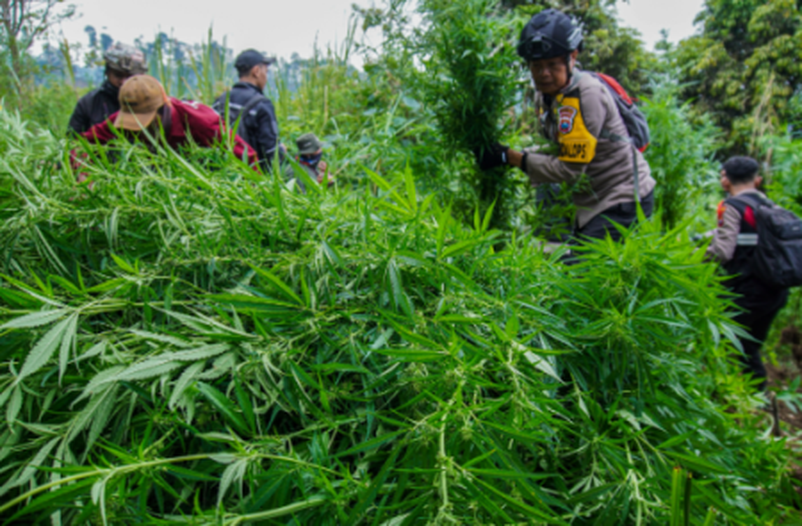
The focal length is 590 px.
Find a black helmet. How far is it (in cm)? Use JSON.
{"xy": [549, 36], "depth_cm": 226.8}
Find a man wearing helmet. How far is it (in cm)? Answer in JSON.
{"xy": [578, 132], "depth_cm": 236.7}
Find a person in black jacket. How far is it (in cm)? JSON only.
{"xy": [740, 255], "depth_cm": 352.6}
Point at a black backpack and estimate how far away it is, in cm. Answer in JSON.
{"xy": [626, 115], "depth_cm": 261.9}
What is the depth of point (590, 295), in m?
1.39
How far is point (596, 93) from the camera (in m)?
2.41
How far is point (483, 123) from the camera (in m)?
2.23
